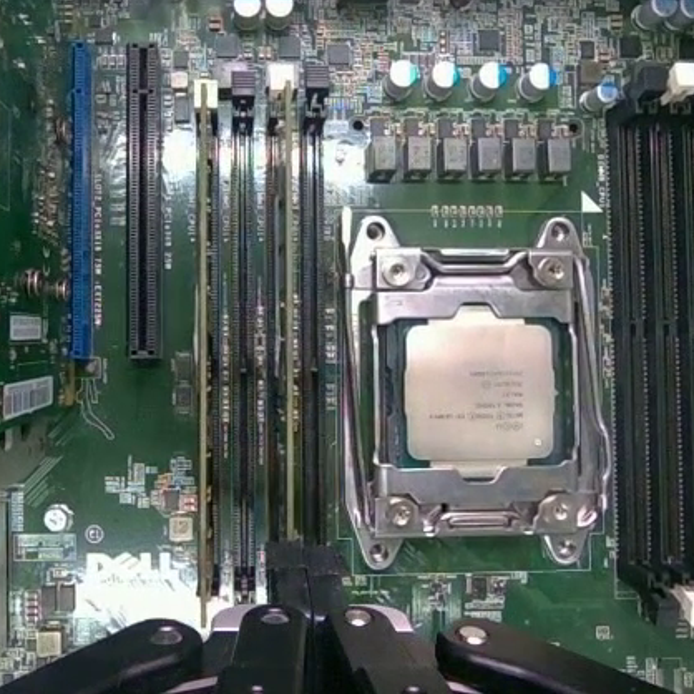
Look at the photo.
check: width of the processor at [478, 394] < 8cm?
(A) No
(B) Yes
B
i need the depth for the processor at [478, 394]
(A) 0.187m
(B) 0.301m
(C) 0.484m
A
